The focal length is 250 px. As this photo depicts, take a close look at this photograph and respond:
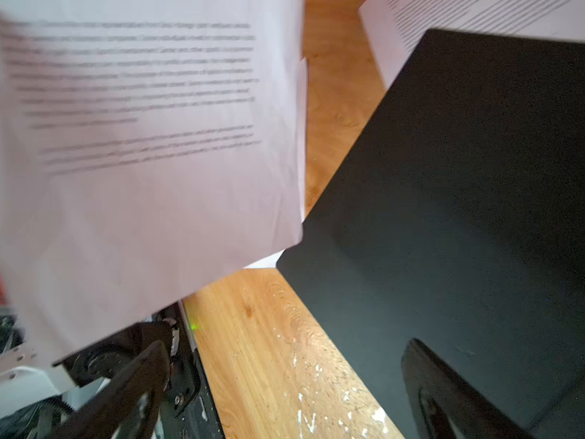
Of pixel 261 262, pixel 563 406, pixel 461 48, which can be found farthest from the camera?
pixel 261 262

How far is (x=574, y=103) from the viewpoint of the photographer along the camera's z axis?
184 millimetres

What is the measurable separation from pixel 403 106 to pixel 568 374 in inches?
9.27

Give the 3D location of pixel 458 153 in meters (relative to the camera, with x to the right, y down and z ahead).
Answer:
(0.148, -0.056, 0.223)

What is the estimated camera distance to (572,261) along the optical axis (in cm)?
16.9

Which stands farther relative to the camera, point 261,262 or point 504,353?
point 261,262

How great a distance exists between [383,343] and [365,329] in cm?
1.9

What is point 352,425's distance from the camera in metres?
0.227

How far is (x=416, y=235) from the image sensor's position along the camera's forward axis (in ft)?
0.751

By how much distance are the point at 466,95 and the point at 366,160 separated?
10.2 centimetres

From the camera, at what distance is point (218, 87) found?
0.492ft

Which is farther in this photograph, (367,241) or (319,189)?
(319,189)

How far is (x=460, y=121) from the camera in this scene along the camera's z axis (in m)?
0.228

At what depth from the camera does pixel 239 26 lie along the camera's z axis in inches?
5.80

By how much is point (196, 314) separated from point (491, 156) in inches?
16.70

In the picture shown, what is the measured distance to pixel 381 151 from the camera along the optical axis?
0.882 feet

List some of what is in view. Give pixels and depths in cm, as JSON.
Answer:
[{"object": "folder", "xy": [476, 190], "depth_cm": 20.9}, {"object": "held sheet", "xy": [153, 152], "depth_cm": 14.2}]

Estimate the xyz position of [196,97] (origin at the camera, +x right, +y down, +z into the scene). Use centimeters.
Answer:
(-5.9, -7.0, 14.6)
